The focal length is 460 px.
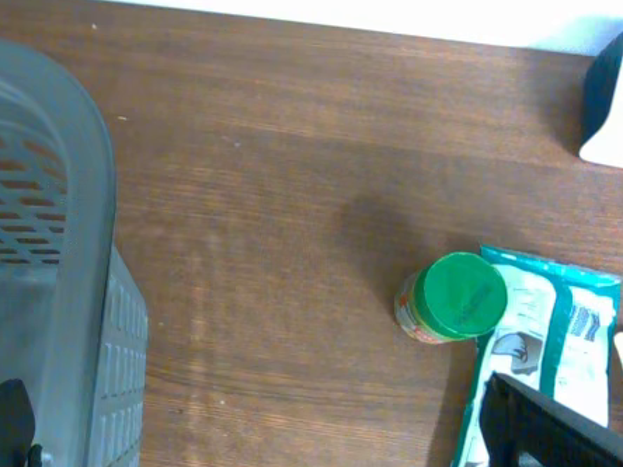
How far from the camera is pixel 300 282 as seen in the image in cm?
44.2

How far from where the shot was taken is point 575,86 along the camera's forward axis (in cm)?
55.0

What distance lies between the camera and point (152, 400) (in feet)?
1.284

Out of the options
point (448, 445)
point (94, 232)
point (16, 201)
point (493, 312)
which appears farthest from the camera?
point (448, 445)

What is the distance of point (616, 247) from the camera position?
493 mm

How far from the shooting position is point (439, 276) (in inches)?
14.62

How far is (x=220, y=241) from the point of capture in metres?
0.445

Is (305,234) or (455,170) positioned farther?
(455,170)

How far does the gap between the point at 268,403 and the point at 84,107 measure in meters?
0.315

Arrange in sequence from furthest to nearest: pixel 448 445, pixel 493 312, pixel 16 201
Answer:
pixel 448 445 → pixel 493 312 → pixel 16 201

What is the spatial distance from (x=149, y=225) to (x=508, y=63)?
1.447ft

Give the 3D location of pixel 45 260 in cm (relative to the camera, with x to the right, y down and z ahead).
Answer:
(-23.1, 2.3, 37.2)

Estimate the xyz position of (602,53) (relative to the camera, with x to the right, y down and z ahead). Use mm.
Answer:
(303, -188, 516)

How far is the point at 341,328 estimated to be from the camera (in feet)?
1.420

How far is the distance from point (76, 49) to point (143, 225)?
0.232 meters

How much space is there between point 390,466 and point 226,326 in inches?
7.45

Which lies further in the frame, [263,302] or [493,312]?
[263,302]

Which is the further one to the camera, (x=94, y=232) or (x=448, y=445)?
(x=448, y=445)

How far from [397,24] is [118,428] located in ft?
1.647

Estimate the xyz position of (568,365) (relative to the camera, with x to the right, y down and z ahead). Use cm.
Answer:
(22.8, 11.8, 43.1)

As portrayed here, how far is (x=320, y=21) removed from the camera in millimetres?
541

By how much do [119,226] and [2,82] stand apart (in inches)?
11.20

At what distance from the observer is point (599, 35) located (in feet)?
1.756
